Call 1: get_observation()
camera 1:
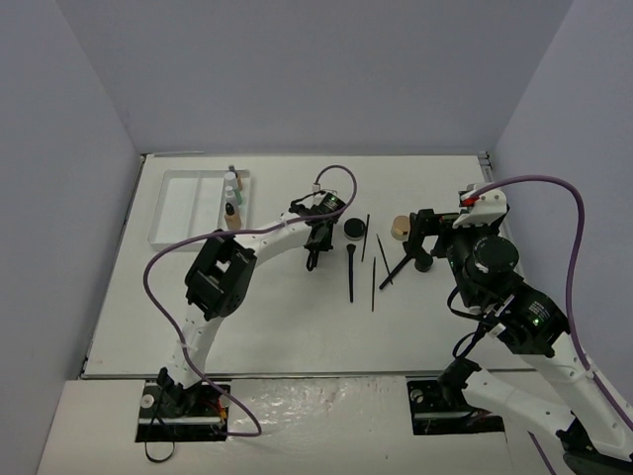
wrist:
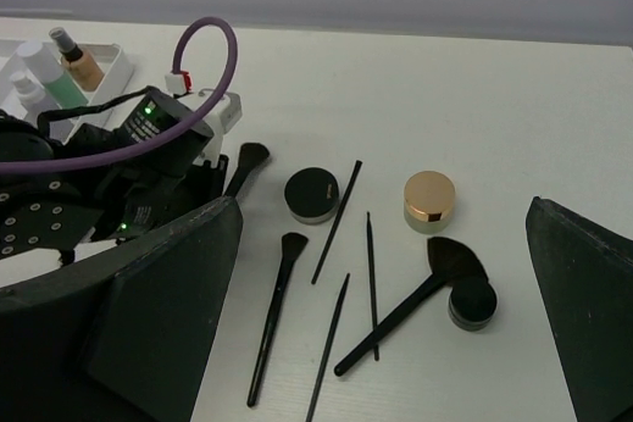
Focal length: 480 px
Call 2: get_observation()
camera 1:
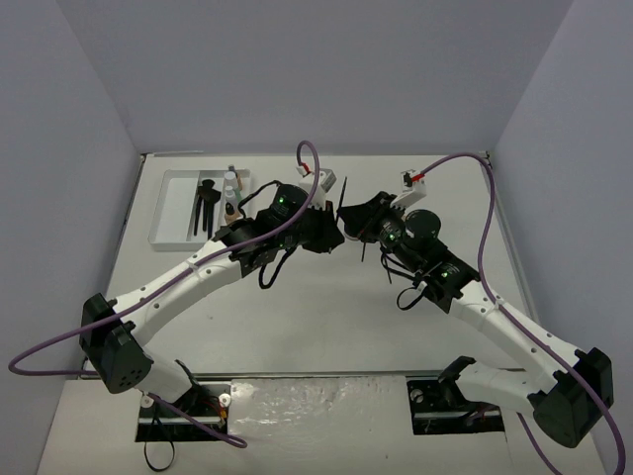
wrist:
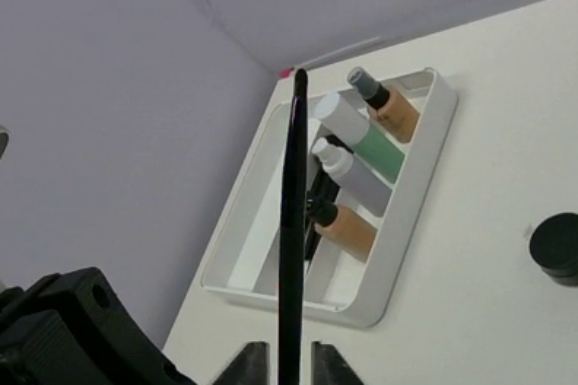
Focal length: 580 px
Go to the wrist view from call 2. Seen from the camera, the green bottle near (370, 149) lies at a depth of 0.546 meters.
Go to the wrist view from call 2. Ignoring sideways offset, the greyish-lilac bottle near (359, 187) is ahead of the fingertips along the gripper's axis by 0.341 meters.
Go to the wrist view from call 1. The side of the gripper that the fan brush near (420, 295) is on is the right.
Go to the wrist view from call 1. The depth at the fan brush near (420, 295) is 0.490 meters.
